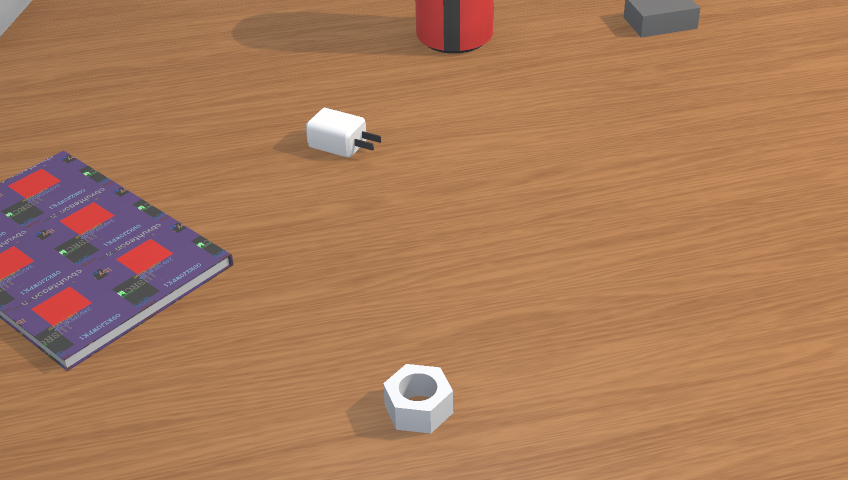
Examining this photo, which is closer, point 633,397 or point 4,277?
point 633,397

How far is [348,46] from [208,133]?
188 millimetres

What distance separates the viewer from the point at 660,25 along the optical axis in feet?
3.638

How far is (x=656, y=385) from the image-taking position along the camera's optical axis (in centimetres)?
74.7

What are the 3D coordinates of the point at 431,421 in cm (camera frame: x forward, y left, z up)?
(71.3, -0.5, -11.2)

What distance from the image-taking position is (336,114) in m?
0.967

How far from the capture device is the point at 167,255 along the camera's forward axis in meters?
0.848

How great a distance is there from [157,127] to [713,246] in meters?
0.484

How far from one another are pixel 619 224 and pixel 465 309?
0.153m

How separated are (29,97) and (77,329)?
0.349 m

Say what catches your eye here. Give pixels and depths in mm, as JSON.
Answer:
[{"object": "block", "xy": [661, 16], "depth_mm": 1103}, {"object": "nut", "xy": [423, 410], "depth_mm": 707}]

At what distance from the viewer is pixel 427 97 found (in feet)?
3.395

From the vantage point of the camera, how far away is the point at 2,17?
1.139 metres

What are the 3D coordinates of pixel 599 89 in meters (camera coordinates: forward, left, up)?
(1.038, -0.158, 0.136)

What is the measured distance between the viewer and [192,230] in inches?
34.36

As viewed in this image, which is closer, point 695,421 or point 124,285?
point 695,421

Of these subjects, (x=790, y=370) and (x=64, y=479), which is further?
(x=790, y=370)

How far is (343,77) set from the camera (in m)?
1.066
